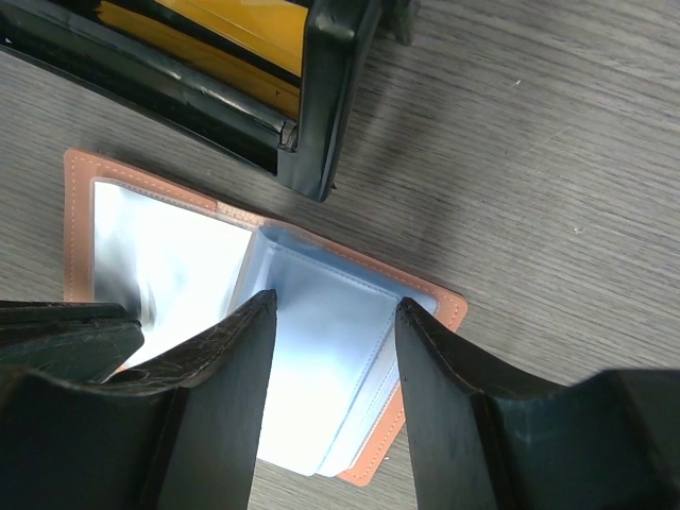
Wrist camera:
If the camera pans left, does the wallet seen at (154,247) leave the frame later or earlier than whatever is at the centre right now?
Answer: later
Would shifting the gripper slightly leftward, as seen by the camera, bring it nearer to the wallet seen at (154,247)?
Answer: yes
